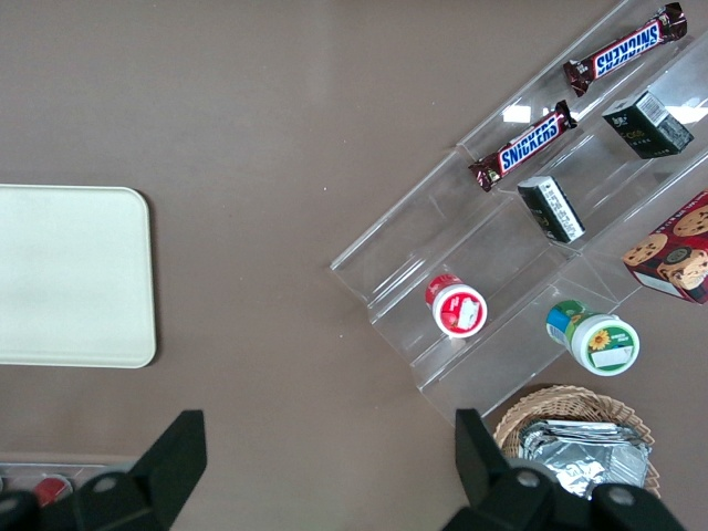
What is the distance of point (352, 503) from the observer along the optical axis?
2.174 feet

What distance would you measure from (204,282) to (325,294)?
169 millimetres

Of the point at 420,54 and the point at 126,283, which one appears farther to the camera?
the point at 126,283

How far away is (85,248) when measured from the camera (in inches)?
23.80

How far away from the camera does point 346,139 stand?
1.879ft

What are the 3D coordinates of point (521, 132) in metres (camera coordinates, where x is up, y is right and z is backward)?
(0.167, 0.206, -0.564)

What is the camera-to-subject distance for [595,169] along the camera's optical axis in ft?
1.874

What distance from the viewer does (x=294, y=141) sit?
0.575 meters

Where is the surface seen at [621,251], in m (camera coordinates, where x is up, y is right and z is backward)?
(0.013, 0.312, -0.530)

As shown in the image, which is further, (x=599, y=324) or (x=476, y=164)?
(x=476, y=164)

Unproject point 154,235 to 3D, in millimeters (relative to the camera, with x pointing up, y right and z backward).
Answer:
(37, -281, -599)

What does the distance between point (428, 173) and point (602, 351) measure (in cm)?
30.2

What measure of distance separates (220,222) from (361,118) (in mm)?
233

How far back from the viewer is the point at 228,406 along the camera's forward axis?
25.16 inches

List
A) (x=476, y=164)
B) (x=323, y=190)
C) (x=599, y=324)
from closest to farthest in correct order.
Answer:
(x=599, y=324) < (x=476, y=164) < (x=323, y=190)

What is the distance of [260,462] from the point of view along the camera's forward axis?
2.147ft

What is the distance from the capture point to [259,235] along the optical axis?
596 mm

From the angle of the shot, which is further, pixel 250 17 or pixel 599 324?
pixel 250 17

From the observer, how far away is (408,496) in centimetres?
65.7

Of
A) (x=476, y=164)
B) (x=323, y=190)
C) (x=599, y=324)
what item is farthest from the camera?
(x=323, y=190)

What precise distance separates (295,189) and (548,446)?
1.576ft

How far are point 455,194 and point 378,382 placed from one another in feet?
0.930

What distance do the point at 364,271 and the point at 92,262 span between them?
375 mm
